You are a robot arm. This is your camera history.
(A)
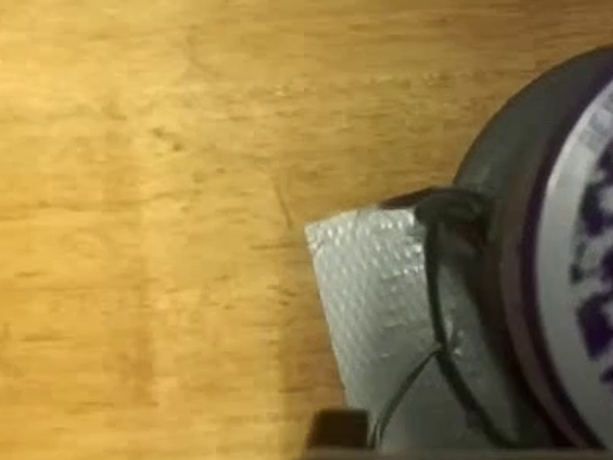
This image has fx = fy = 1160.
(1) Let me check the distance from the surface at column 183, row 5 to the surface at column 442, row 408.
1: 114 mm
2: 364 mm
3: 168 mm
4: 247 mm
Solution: 1
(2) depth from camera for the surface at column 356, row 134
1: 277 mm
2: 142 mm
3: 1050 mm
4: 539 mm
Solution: 1
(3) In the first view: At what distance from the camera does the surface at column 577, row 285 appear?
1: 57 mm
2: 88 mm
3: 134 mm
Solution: 3
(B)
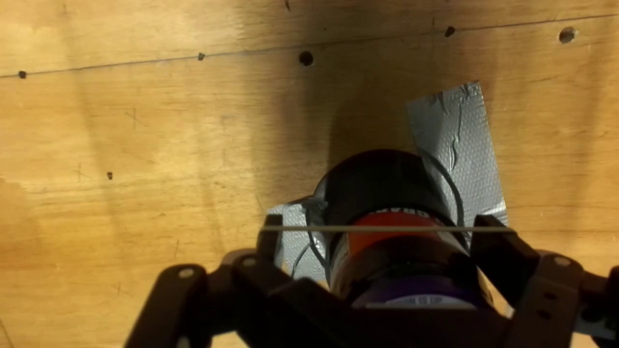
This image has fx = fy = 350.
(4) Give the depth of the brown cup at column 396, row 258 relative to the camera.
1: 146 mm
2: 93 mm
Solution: 1
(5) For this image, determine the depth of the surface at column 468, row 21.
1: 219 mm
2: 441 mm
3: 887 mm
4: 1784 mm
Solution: 1
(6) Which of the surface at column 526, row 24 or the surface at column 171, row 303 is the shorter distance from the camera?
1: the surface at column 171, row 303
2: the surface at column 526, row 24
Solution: 1
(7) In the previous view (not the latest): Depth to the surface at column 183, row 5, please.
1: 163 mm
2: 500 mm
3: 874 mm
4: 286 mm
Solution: 4
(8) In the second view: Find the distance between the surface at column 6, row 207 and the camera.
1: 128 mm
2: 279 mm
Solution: 2
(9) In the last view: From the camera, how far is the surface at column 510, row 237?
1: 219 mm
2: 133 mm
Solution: 2
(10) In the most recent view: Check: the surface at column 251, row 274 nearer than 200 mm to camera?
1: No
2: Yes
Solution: 2
